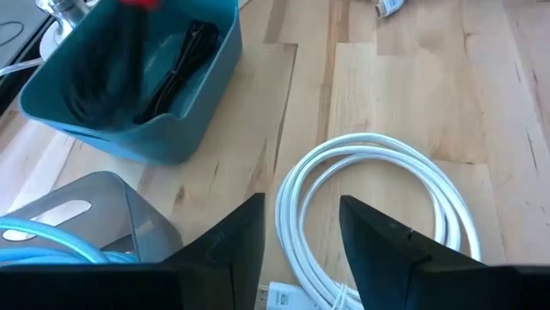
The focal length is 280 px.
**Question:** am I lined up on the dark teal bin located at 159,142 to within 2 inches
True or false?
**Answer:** False

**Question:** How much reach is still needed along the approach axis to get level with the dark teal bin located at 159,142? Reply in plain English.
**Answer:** Along the tool axis, the dark teal bin located at 159,142 sits beyond the tool tip by 123 millimeters.

